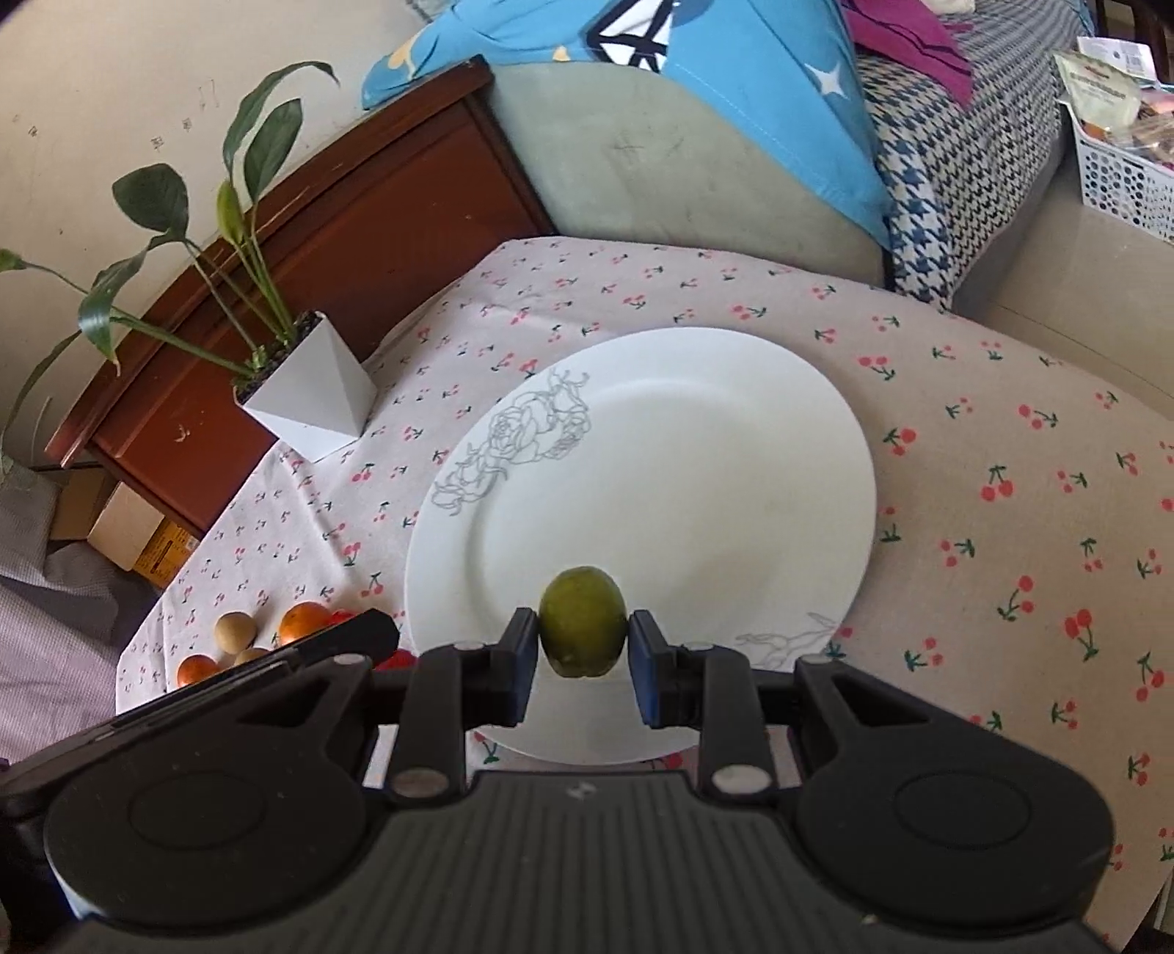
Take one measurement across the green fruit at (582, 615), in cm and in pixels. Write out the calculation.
Real span ≈ 2.9 cm
Endpoints: (580, 566), (585, 676)
Span in pixels = √((585 - 580)² + (676 - 566)²) = 110 px
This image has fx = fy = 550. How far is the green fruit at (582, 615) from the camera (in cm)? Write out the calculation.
Depth = focal length × real span / span in pixels = 550 × 2.9 / 110 = 14.5 cm
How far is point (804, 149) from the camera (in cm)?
24.1
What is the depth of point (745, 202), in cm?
30.7
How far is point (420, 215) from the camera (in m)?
0.42
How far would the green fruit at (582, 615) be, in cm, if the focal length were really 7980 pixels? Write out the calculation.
Depth = focal length × real span / span in pixels = 7980 × 2.9 / 110 = 210.4 cm
